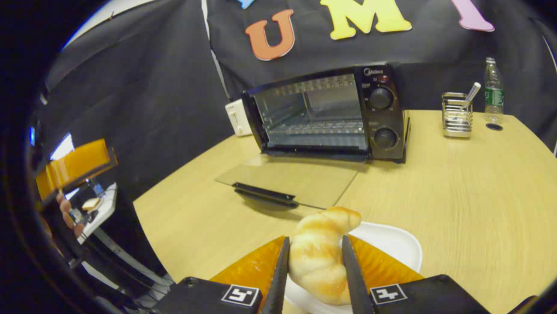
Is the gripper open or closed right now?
Closed around something
need distance pixel (409, 174) to the white plate at (397, 244)
Tell me briefly.
Around 16 cm.
From the camera's point of view, which is nearer: pixel (337, 255) or the white plate at (397, 244)? Tell me briefly.
It looks like pixel (337, 255) is nearer.
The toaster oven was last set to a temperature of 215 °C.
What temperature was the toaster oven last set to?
The toaster oven was last set to 215 °C.
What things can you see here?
I can see a toaster oven, a croissant, a white plate, a bottle, a small metal holder and a wooden table, with colourful letters on a black backdrop.
Please determine how far apart pixel (389, 185) and pixel (337, 255) are. Tell me briefly.
20 cm
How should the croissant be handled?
Gently, with a light grip
Depth of the table at (470, 202) from the viewer? Tell me briefly.
That's 15 cm.
